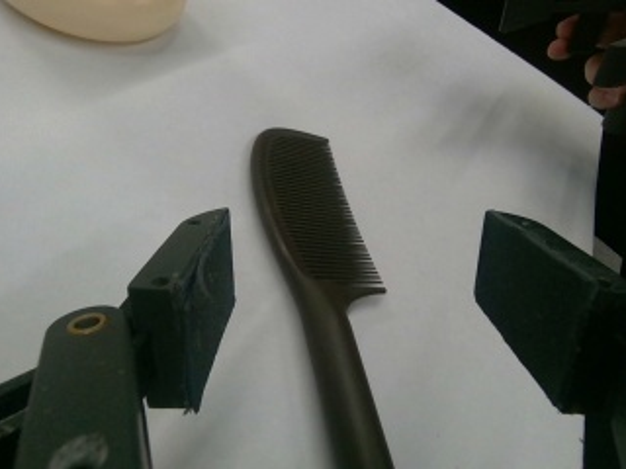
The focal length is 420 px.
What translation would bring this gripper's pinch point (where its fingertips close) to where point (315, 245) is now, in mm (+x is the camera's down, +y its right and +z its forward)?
(-2, -9, 82)

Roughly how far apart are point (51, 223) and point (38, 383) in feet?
0.405

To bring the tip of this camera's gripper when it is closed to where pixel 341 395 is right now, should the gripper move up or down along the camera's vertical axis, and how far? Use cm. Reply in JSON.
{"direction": "down", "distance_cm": 5.3}

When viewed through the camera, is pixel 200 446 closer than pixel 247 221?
Yes

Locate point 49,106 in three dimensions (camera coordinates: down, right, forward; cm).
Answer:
(-5.9, -12.1, 19.2)

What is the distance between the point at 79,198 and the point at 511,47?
499 millimetres

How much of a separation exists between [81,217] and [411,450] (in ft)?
0.520

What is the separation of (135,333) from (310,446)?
0.101 meters

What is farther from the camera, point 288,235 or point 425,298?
point 425,298

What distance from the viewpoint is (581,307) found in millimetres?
74

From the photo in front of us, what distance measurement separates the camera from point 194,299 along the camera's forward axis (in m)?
0.080

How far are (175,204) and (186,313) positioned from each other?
0.400ft

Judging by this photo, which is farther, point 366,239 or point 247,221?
point 366,239

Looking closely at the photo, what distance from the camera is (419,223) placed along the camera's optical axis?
0.802 ft

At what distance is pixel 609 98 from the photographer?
29.9 cm

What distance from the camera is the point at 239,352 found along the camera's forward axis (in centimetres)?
16.0

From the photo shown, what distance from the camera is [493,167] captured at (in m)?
0.313

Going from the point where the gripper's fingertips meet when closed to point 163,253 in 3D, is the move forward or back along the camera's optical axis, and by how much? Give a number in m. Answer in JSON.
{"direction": "back", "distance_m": 0.029}

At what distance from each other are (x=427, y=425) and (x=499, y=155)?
228 millimetres

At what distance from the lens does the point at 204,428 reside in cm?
14.0

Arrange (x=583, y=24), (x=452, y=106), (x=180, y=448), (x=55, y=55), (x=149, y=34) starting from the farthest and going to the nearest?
1. (x=452, y=106)
2. (x=583, y=24)
3. (x=149, y=34)
4. (x=55, y=55)
5. (x=180, y=448)

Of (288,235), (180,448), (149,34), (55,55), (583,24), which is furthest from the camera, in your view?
(583,24)

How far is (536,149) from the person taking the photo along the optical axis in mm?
356

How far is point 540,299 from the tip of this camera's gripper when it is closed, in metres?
0.046

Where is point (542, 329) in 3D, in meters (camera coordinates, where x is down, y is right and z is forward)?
(0.019, 0.045, 0.083)

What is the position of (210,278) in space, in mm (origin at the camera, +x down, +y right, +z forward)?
(9, -22, 90)

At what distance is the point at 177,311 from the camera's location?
0.236ft
